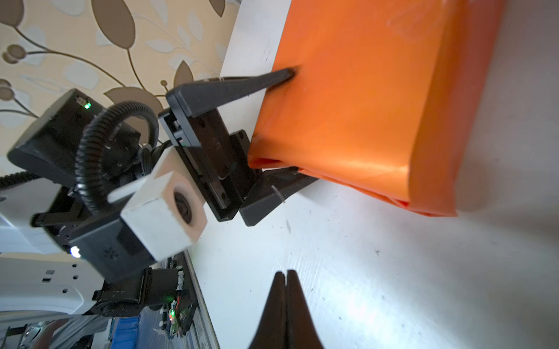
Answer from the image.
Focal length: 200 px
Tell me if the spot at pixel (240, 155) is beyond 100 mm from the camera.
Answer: Yes
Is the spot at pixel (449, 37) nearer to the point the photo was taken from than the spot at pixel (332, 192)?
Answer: Yes
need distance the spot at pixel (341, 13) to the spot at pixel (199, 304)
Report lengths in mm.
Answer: About 435 mm
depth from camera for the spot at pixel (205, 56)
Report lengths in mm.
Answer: About 655 mm
